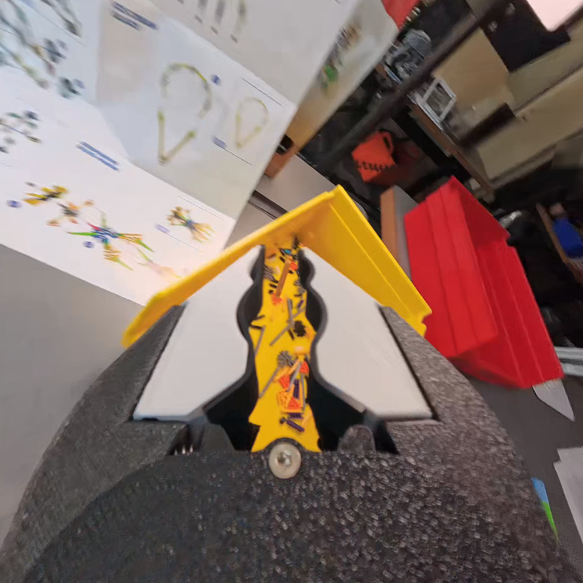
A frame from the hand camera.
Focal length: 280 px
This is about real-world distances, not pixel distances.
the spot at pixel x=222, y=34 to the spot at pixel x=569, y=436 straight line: 97.3 cm.
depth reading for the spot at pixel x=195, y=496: 4.8 cm.
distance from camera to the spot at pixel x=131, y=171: 30.3 cm.
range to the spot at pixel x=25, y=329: 20.9 cm.
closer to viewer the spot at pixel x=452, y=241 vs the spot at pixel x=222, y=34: The spot at pixel x=222, y=34.
